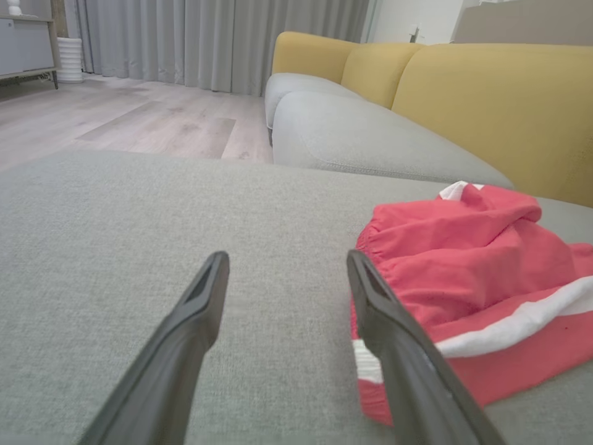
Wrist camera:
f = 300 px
### does the spot at pixel 157,283 exceed 0.4 m in distance from the camera
A) No B) Yes
A

### does the spot at pixel 271,352 exceed 0.4 m in distance from the camera
A) No B) Yes
A

### does the spot at pixel 203,314 exceed 0.2 m in distance from the camera
A) Yes B) No
B

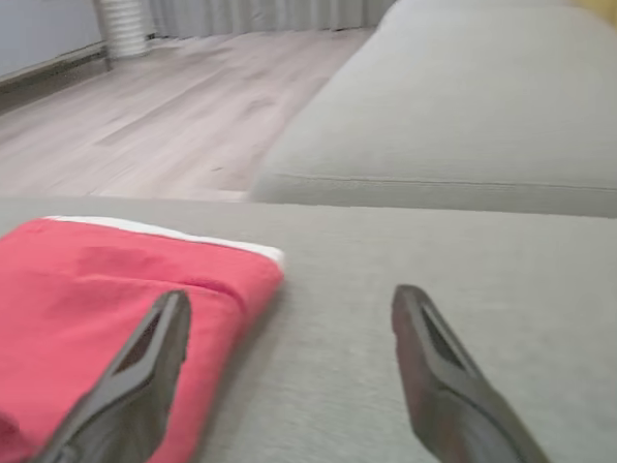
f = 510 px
### does the spot at pixel 112,19 exceed 6 m in distance from the camera
A) No B) Yes
A

### does the spot at pixel 489,417 exceed 0.1 m in distance from the camera
A) Yes B) No
B

### does the spot at pixel 537,281 exceed 0.46 m in distance from the camera
A) No B) Yes
A

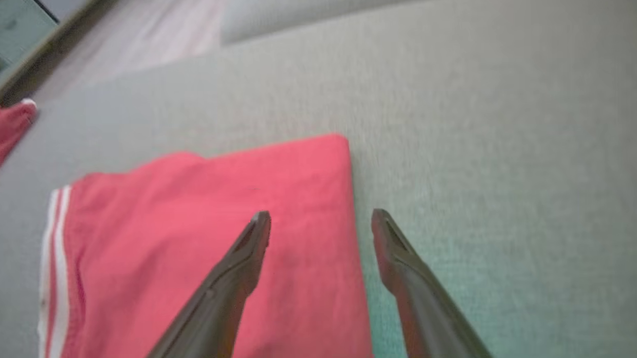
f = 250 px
### does the spot at pixel 337,203 exceed 0.3 m in distance from the camera
A) No B) Yes
A

### does the spot at pixel 366,162 exceed 0.1 m in distance from the camera
A) Yes B) No
A

### does the spot at pixel 575,342 exceed 0.2 m in distance from the camera
A) No B) Yes
A

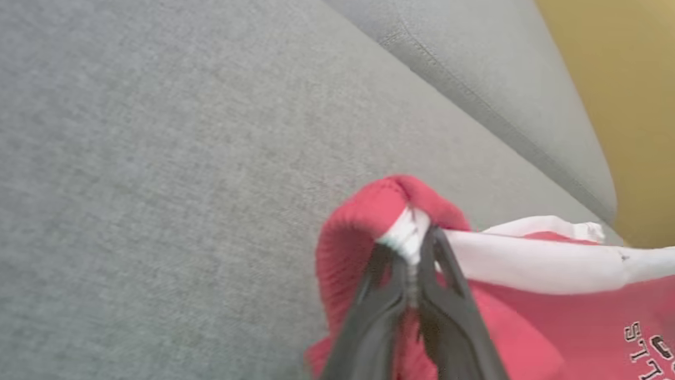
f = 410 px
### does the spot at pixel 131,372 exceed 0.22 m in distance from the camera
A) No B) Yes
A

### does the spot at pixel 127,343 exceed 0.2 m in distance from the camera
A) No B) Yes
A

### does the spot at pixel 60,344 exceed 0.18 m in distance from the camera
A) No B) Yes
A

